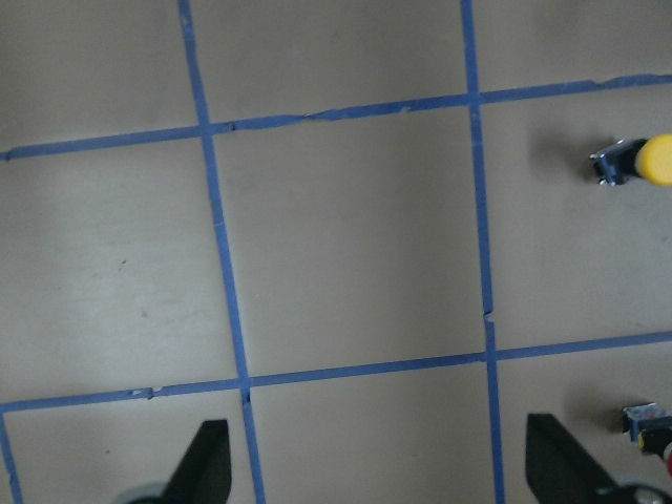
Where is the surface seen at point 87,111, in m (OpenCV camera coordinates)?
(-0.220, -0.123, 0.428)

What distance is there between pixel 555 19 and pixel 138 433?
542mm

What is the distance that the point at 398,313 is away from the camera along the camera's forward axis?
0.460 m

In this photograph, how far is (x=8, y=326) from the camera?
0.461 m

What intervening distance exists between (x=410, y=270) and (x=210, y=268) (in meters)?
0.185

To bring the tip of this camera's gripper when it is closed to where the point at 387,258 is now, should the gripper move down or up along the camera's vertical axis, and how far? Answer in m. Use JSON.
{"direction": "up", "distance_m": 0.051}

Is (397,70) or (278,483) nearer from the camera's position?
(397,70)

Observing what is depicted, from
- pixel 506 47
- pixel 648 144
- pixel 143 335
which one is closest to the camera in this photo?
pixel 648 144

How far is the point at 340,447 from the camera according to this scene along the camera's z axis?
48.4 centimetres

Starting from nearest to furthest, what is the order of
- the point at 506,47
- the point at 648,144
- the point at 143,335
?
the point at 648,144, the point at 506,47, the point at 143,335

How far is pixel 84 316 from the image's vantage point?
460 millimetres

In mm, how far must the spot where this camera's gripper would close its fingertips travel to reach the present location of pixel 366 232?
297

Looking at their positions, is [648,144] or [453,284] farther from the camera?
[453,284]

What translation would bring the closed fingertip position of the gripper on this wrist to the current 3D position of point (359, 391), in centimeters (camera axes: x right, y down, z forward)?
(0.9, 7.7, 31.3)

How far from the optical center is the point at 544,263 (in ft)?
1.484

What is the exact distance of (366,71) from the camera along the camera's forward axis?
0.423m

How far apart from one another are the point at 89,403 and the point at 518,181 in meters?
0.457

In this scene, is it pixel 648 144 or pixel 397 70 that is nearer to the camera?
pixel 648 144

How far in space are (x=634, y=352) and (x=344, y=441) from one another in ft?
0.962

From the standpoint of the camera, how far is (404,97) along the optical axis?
0.427m

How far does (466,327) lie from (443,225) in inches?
3.95

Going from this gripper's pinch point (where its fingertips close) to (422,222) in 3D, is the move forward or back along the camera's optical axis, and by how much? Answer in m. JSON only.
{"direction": "forward", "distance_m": 0.285}

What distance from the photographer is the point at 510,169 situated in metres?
0.438

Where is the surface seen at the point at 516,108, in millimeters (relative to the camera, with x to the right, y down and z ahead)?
(156, -126, 429)

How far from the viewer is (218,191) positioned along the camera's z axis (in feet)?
1.445

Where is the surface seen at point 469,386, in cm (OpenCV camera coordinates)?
(12.7, 13.1, 47.3)

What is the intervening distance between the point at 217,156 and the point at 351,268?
0.513 feet
